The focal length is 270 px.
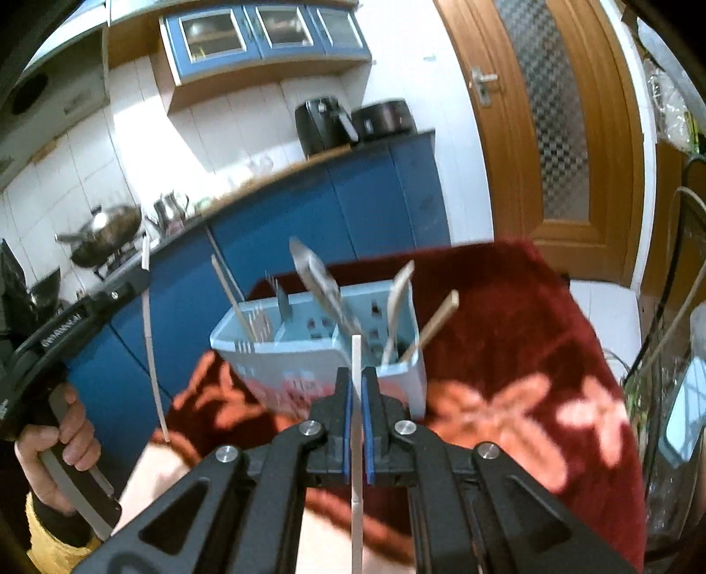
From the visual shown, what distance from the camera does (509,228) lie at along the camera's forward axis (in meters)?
1.11

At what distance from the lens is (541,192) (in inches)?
35.93

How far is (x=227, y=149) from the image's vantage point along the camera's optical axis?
1021mm

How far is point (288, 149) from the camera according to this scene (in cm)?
123.3

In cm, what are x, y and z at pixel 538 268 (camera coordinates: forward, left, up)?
(32.4, -26.9, 5.5)

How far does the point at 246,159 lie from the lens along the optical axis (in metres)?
1.10

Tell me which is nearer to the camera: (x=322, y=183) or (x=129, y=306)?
(x=129, y=306)

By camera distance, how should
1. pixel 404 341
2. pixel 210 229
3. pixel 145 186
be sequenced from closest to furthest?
pixel 404 341 → pixel 210 229 → pixel 145 186

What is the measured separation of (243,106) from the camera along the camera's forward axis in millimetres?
988

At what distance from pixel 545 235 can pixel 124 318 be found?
1626 millimetres

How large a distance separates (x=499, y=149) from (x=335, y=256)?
0.85m

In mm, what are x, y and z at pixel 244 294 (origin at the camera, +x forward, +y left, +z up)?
(780, 332, 37)

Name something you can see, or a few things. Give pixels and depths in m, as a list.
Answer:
- red flowered cloth (508, 353): 0.251 m
- light blue utensil caddy (309, 358): 0.200 m
- metal spatula (318, 277): 0.229 m

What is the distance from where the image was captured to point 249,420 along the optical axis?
0.28 meters

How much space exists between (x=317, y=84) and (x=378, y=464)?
5.846 feet

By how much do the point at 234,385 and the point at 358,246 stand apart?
806 mm

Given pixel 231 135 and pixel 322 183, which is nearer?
pixel 322 183

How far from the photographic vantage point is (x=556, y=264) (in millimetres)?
1055
